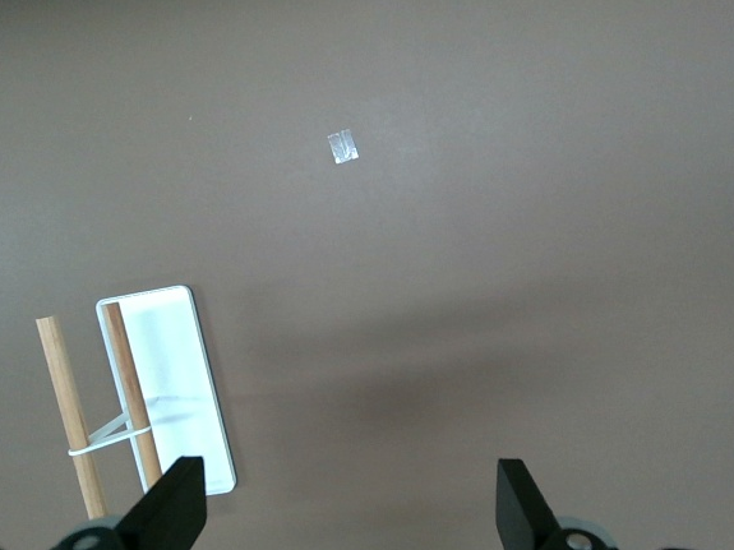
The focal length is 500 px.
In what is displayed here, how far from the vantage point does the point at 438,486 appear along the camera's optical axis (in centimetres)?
54.5

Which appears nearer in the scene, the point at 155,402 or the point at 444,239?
the point at 444,239

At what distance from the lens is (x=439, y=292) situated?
20.59 inches

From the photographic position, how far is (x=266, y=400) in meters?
0.55

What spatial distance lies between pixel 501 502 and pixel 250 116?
473 mm

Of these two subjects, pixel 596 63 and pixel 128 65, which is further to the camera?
pixel 128 65

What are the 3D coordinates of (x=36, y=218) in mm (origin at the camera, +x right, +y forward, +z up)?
(-362, 552, 61)

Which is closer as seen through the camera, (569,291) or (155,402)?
(569,291)

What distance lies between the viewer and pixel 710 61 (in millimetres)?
475

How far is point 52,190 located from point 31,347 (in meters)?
0.18

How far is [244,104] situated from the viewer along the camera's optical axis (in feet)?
1.71

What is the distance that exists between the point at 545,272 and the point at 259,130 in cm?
33.3

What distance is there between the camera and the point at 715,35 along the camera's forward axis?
47.2 cm

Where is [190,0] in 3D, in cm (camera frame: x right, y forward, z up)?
(-18.0, 51.2, 28.1)

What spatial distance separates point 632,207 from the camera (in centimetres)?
49.7

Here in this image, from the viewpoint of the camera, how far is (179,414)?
1.816 feet

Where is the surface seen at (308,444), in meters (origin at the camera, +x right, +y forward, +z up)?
(-0.065, 0.553, -0.190)

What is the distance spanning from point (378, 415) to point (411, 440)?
4.7 centimetres

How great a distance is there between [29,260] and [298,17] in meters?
0.40

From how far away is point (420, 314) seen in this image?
0.53m

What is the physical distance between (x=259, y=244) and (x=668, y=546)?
56.0 cm
